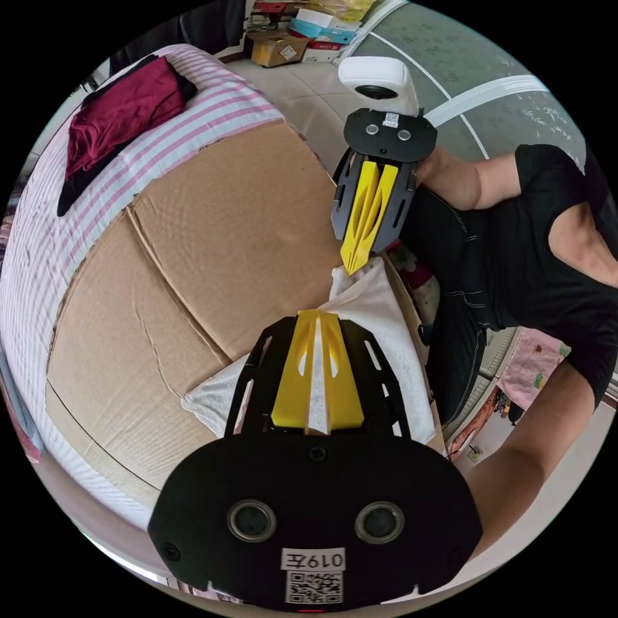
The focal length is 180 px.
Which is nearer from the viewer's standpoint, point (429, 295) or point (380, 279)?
point (380, 279)

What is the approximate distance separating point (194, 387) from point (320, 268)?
35.2 cm

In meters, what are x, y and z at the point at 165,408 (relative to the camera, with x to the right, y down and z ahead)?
(-0.334, 0.216, 0.296)

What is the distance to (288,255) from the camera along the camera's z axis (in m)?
0.318

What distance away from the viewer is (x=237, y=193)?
0.267 m

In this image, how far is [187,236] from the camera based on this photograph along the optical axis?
0.255 meters

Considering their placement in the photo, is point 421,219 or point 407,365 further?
point 421,219

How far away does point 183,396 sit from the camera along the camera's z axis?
30.4 cm

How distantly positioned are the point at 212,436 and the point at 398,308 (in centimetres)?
54.1

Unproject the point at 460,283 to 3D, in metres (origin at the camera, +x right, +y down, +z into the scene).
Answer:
(0.705, -0.143, 0.678)

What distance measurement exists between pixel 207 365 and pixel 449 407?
1088 millimetres

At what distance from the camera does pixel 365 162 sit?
0.214m

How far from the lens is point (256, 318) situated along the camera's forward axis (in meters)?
0.321

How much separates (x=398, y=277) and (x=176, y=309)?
1.527ft

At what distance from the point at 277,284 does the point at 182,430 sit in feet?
1.390

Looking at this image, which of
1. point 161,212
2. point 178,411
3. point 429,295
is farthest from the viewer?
point 429,295

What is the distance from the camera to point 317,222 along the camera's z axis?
0.323 meters

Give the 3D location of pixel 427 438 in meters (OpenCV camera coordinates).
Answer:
(0.488, 0.525, 0.562)

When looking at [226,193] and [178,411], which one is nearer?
[226,193]

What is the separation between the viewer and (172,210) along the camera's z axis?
235 millimetres

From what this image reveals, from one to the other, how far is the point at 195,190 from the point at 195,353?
11.91 inches

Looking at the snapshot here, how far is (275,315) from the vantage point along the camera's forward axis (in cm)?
33.1

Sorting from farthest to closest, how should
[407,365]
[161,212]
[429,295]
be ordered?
[429,295]
[407,365]
[161,212]
